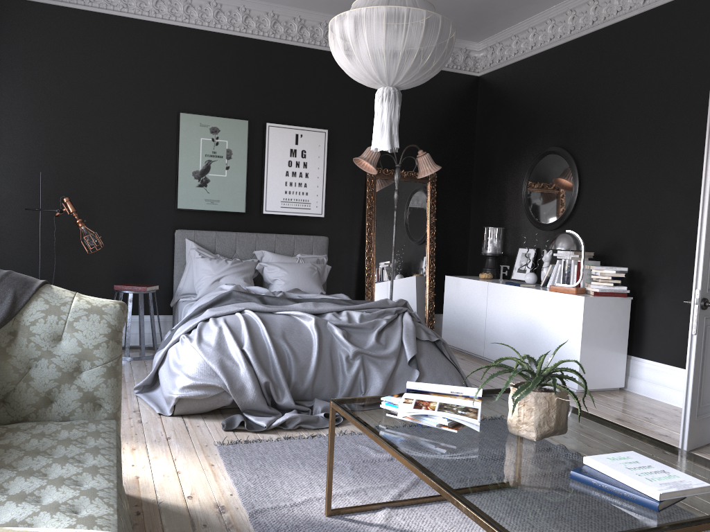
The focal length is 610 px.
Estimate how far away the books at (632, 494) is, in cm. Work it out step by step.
Edges: (570, 471), (671, 505)
True size ≈ 33.9 cm
Size in pixels = √((671 - 570)² + (505 - 471)²) = 107 px
Depth = focal length · true size / size in pixels = 610 · 33.9 / 107 = 193.3 cm
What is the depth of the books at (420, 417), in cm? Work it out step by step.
Edges: (394, 415), (456, 423)
True size ≈ 26.2 cm
Size in pixels = √((456 - 394)² + (423 - 415)²) = 63 px
Depth = focal length · true size / size in pixels = 610 · 26.2 / 63 = 253.7 cm
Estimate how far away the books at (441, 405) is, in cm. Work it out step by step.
Edges: (403, 395), (480, 415)
True size ≈ 32.9 cm
Size in pixels = √((480 - 403)² + (415 - 395)²) = 80 px
Depth = focal length · true size / size in pixels = 610 · 32.9 / 80 = 250.9 cm
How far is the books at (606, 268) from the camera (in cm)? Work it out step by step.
Edges: (589, 267), (628, 270)
True size ≈ 35.8 cm
Size in pixels = √((628 - 589)² + (270 - 267)²) = 39 px
Depth = focal length · true size / size in pixels = 610 · 35.8 / 39 = 559.9 cm
